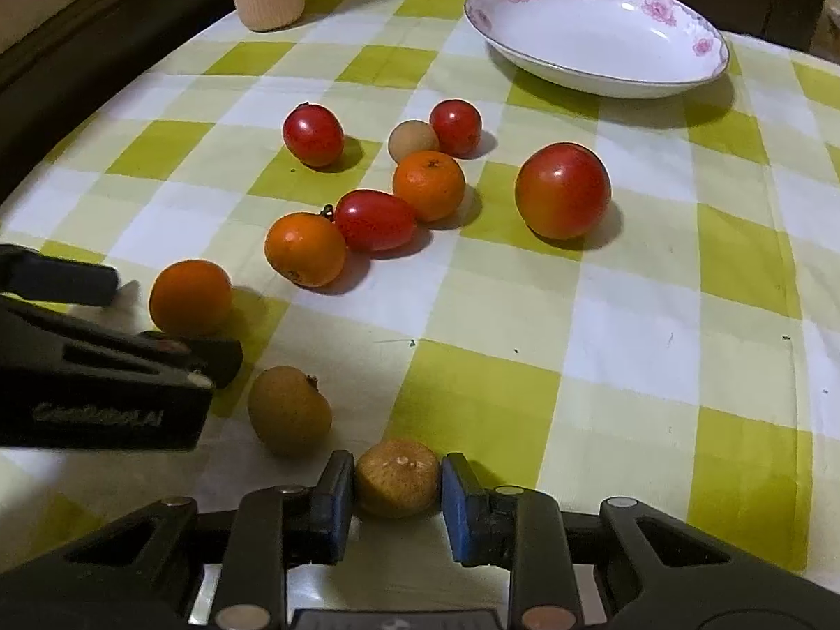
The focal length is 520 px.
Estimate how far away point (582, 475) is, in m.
0.166
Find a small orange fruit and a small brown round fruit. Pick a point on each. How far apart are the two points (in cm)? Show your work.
Small orange fruit: pixel (430, 182), depth ~ 21.4 cm
Small brown round fruit: pixel (395, 471), depth ~ 13.5 cm
Gap in the image plane ~ 10.4 cm
Depth gap = 21.4 - 13.5 = 7.9 cm
Distance = sqrt(gap in the image plane**2 + depth gap**2) = sqrt(10.4**2 + 7.9**2) = 13.1 cm
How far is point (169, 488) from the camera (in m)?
0.172
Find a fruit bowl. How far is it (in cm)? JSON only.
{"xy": [582, 31], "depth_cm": 31.3}
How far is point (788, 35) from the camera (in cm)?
29.1
